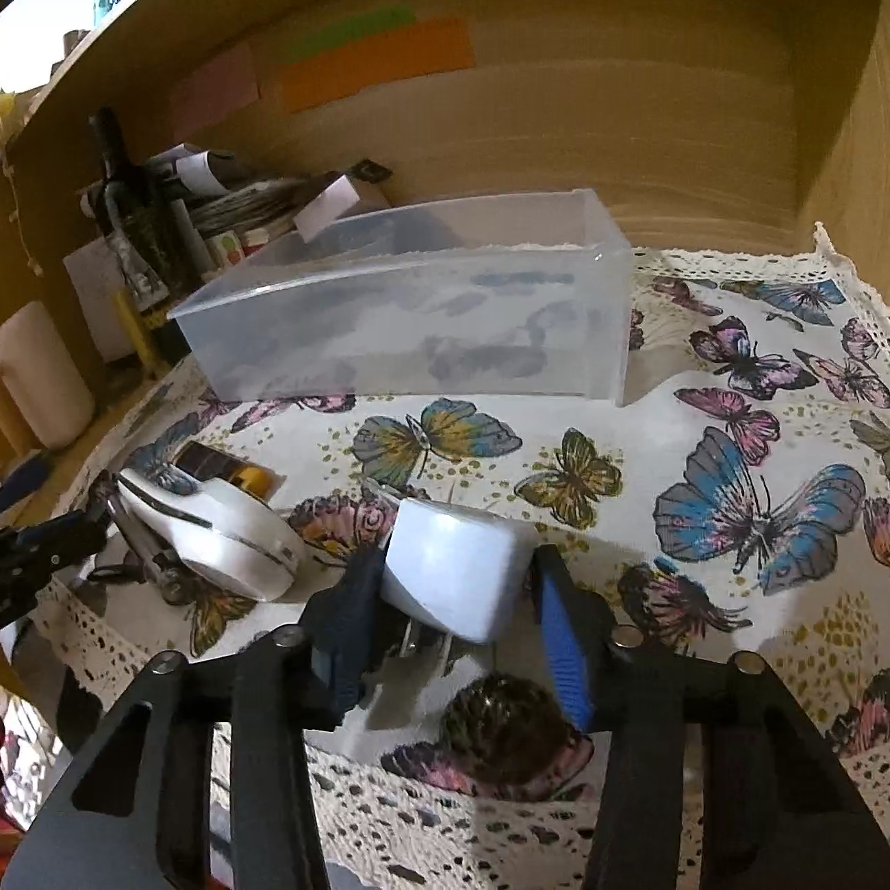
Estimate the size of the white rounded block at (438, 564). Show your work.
Real size ≈ 3.5 cm
Edge pixels: (387, 550), (522, 589)
Size in pixels = √((522 - 387)² + (589 - 550)²) = 141 px
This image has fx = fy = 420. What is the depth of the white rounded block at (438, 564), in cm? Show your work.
Depth = focal length · real size / size in pixels = 420 · 3.5 / 141 = 10.4 cm
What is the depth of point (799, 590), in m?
0.10
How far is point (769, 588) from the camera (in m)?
0.10
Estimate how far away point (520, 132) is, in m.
0.31
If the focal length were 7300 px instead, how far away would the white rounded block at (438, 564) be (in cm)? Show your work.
Depth = focal length · real size / size in pixels = 7300 · 3.5 / 141 = 181.2 cm
